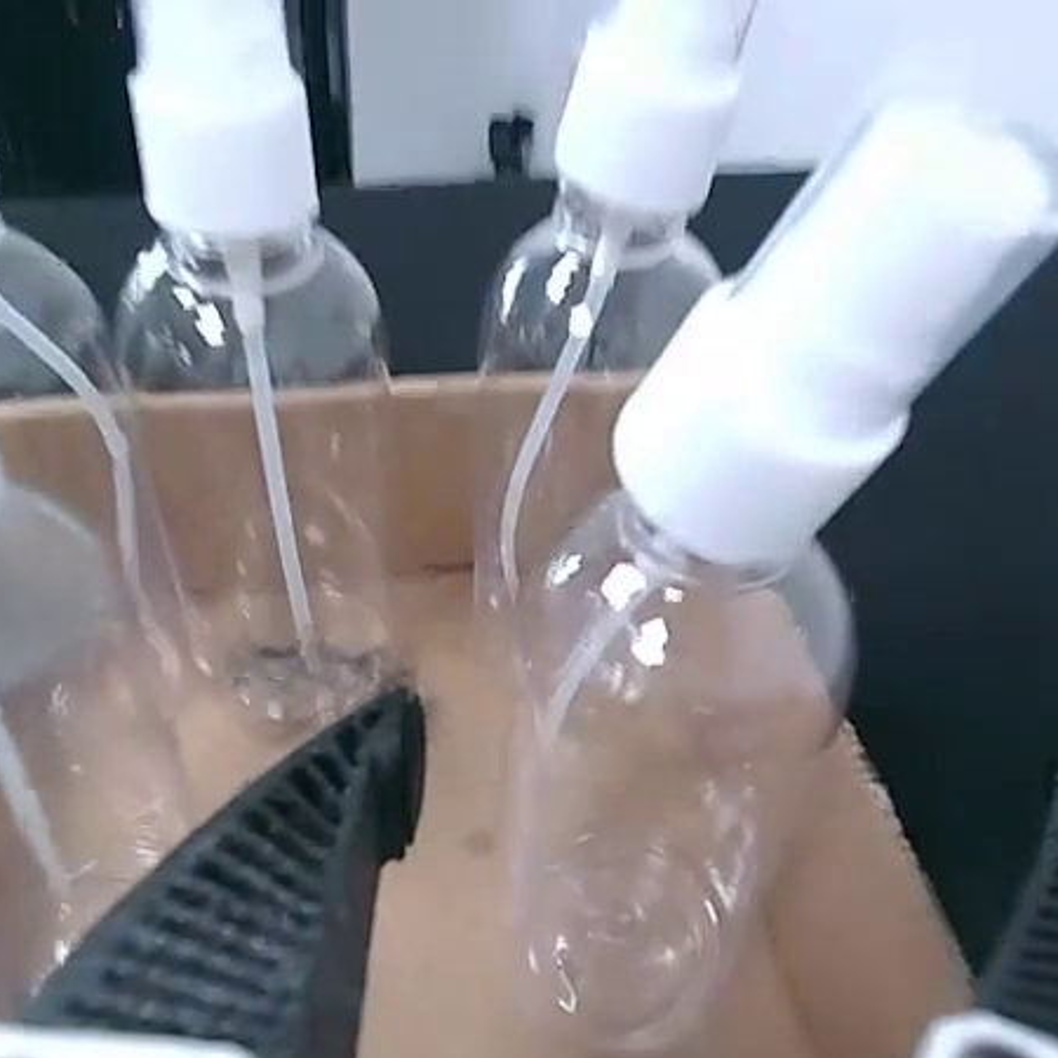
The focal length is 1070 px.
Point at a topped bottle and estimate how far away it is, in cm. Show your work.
Location: (250, 323)
Edges: (140, 395), (379, 323)
Size in the image = √((379 − 140)² + (395 − 323)²) = 250 px
Actual size ≈ 3.9 cm
Distance from the camera = focal length × actual size ÷ size in the image = 1070 × 3.9 ÷ 250 = 16.7 cm
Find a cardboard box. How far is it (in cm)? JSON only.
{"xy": [840, 986], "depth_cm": 17.2}
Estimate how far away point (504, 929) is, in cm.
19.2
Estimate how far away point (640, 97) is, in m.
0.148
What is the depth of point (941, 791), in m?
0.214
